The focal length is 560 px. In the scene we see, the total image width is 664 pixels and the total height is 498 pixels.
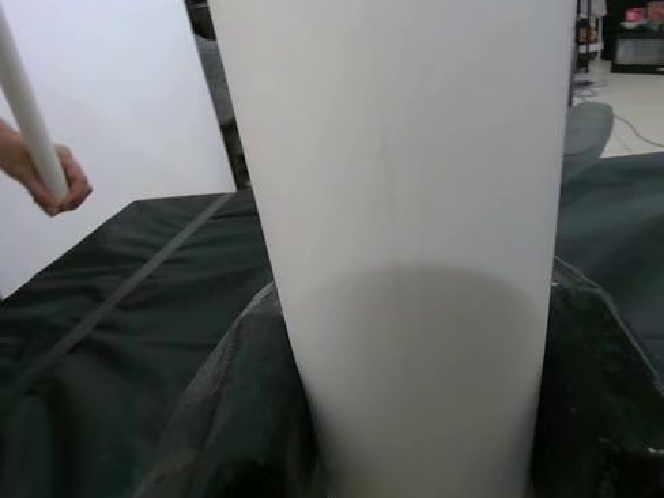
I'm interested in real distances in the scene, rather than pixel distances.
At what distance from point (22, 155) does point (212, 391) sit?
0.75m

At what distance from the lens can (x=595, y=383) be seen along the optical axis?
0.06 m

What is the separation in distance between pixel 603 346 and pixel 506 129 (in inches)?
1.07

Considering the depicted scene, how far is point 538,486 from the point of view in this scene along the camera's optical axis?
0.236ft

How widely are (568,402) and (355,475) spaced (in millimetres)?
28

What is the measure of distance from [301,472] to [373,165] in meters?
0.04

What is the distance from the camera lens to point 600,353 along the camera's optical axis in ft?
0.20

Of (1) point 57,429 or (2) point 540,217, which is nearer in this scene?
(2) point 540,217

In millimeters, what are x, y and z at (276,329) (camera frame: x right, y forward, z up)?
(-7, 74, -11)

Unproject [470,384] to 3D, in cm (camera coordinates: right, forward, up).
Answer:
(1.5, 6.1, -1.5)

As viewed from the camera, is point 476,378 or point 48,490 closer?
point 476,378

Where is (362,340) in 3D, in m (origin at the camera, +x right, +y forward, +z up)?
(0.003, 0.058, -0.009)

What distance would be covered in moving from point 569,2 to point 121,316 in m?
0.57

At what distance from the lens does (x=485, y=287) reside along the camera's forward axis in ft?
0.18

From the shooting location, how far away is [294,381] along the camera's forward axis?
6.7cm

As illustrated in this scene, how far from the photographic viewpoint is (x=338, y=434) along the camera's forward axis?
67mm

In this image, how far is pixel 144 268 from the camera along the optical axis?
0.67 m

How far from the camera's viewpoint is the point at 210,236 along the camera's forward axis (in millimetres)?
727

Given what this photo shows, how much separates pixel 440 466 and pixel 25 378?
1.704 ft

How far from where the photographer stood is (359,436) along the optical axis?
0.217ft
